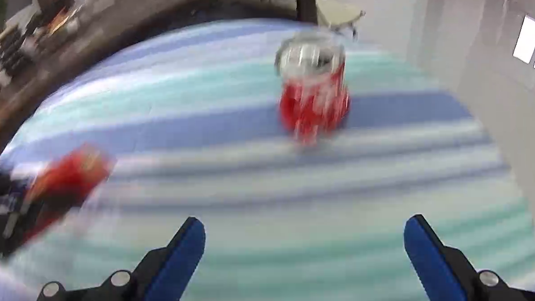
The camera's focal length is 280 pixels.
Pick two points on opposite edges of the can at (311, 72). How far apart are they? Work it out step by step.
Real span ≈ 8.8 cm
Edges: (307, 32), (318, 138)
Span in the image = sqrt((318 - 307)^2 + (138 - 32)^2) = 107 px
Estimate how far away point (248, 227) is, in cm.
16.8
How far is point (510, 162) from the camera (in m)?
0.736
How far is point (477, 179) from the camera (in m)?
0.178
